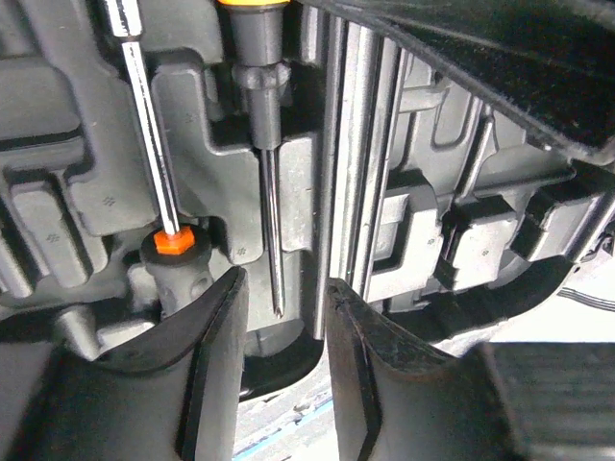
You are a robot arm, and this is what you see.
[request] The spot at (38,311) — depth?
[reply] 15.9 centimeters.
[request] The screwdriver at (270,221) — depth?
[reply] 15.2 centimeters.
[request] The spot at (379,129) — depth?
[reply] 13.7 centimeters.
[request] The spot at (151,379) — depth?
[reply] 4.3 centimeters.
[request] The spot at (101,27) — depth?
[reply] 10.1 centimeters.
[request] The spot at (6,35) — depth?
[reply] 9.8 centimeters.
